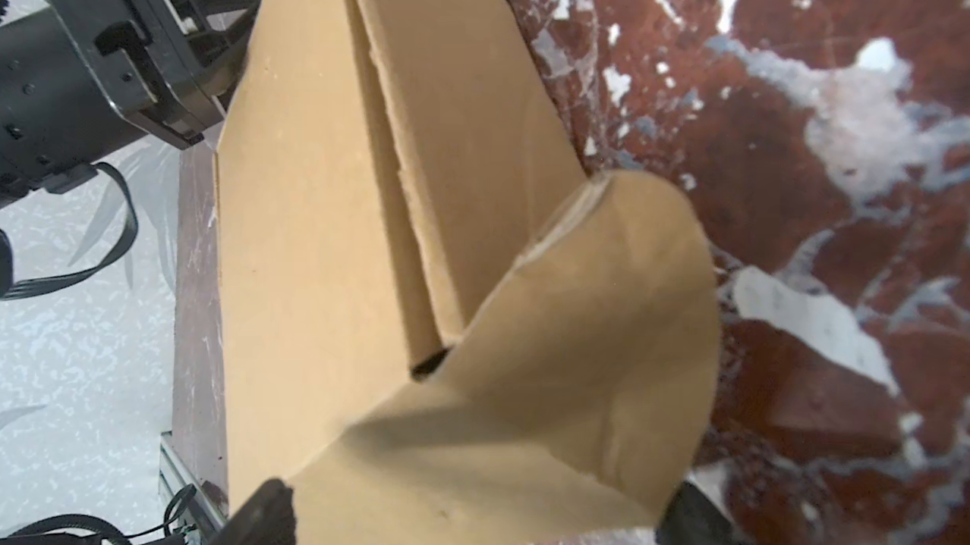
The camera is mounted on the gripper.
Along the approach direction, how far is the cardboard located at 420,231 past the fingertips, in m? 0.021 m.
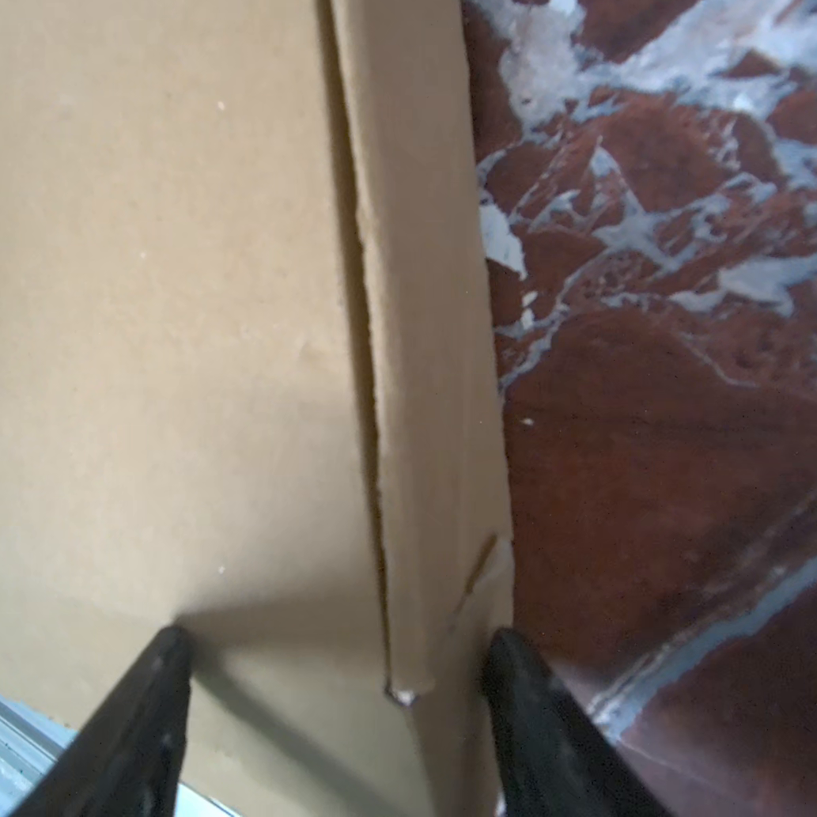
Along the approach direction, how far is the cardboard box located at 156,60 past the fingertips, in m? 0.034 m.
